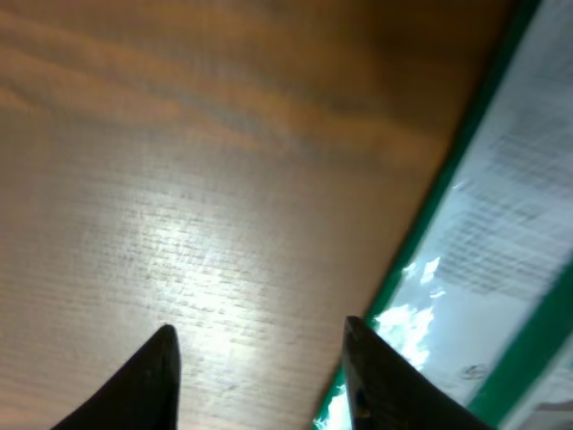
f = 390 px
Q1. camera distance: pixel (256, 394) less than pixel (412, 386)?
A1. no

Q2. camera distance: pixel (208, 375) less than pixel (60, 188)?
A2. no

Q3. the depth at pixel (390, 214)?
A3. Maybe 169 millimetres.

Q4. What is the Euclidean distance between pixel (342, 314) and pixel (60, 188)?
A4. Best guess: 142 millimetres.

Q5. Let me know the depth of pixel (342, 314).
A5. About 187 millimetres.

